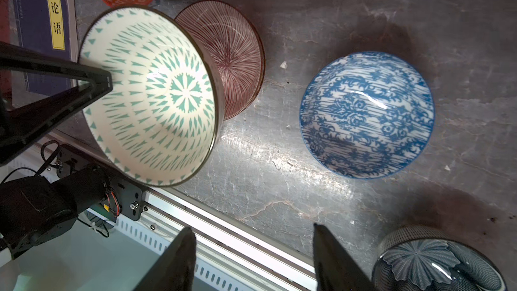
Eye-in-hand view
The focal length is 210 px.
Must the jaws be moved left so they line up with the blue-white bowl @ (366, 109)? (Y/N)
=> N
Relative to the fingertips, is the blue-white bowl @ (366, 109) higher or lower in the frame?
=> In the frame, the blue-white bowl @ (366, 109) appears higher than the fingertips.
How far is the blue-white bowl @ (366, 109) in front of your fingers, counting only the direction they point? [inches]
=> About 6.5 inches, forward only.
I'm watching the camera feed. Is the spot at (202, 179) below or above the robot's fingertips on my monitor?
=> In the image, the spot at (202, 179) is above the robot's fingertips.
